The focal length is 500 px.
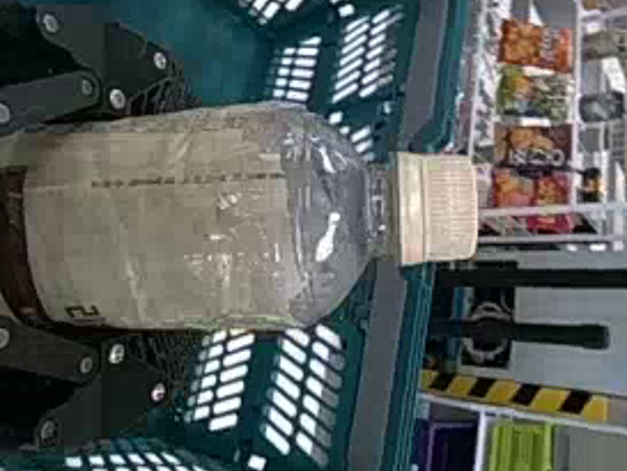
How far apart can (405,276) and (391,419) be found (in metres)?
0.093

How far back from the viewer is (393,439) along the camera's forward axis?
1.020 ft

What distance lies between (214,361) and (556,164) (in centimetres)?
118.4

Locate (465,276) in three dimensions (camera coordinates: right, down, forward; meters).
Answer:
(0.428, 0.117, 1.368)

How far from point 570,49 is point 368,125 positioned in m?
1.313

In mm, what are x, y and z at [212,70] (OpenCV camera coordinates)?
(-100, -167, 517)

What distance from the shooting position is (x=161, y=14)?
482 millimetres

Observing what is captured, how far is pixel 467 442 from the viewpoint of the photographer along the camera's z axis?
1720mm

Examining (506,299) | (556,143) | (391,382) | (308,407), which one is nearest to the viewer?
(391,382)

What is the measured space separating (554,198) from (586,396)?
89.1cm

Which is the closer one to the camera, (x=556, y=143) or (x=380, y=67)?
(x=380, y=67)

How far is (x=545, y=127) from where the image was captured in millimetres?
1330

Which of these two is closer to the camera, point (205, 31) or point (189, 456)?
point (189, 456)

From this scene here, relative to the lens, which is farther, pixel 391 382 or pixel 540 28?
pixel 540 28

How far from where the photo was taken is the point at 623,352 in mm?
1678

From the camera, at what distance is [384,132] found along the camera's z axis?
1.302 ft

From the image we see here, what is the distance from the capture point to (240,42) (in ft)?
1.779

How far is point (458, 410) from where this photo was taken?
5.703 feet

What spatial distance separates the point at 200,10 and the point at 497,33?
1177mm

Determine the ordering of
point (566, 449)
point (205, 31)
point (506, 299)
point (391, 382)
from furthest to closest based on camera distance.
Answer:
point (506, 299) > point (566, 449) > point (205, 31) > point (391, 382)

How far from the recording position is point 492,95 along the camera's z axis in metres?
1.404

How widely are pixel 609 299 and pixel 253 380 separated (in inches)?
70.80

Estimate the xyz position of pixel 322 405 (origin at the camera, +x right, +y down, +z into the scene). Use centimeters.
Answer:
(0.8, 12.1, 36.0)
